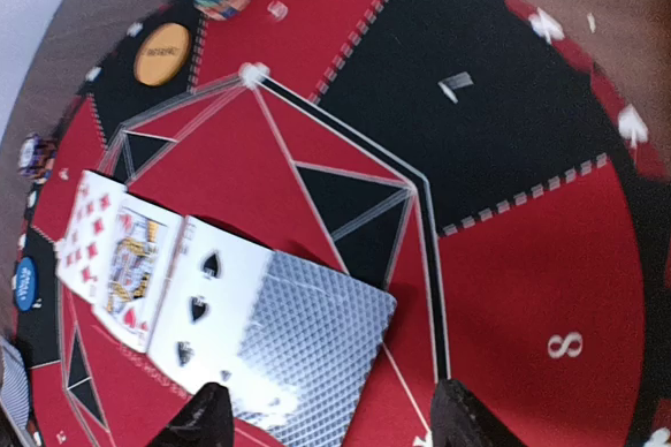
Ranked by vertical place in the image, with rank 1 nearest the top edge, which of the blue disc at x=28, y=282 or the orange disc at x=164, y=54 has the higher-numbered rank? -> the blue disc
To slide the face-down card at x=309, y=363 away from the orange disc at x=164, y=54, which way should I push it, left or right, from the camera's view? -> right
Would light from a torch held at the blue disc at x=28, y=282 have to travel right or left across the picture to reach the orange disc at x=164, y=54? -> right
To give the blue disc at x=28, y=282 more sideways clearance from the face-down card at x=309, y=363, which way should the blue disc at x=28, y=282 be slid in the image, left or right? -> left
If the picture were flipped upside down, would the orange disc at x=164, y=54 be below the blue disc at x=28, y=282? -> yes
